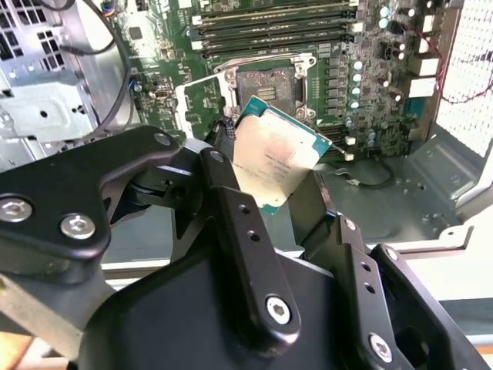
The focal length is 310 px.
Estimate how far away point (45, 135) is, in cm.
26.3
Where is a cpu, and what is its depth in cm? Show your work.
Pixel: (276, 162)
Endpoints: (235, 124), (302, 180)
Span in pixels = √((302 − 235)² + (180 − 124)²) = 87 px
Physical span ≈ 4.6 cm
Distance from the camera = focal length × physical span ÷ span in pixels = 310 × 4.6 ÷ 87 = 16.4 cm
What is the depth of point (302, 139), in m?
0.147
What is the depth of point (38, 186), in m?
0.069
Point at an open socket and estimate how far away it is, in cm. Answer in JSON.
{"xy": [266, 85], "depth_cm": 31.6}
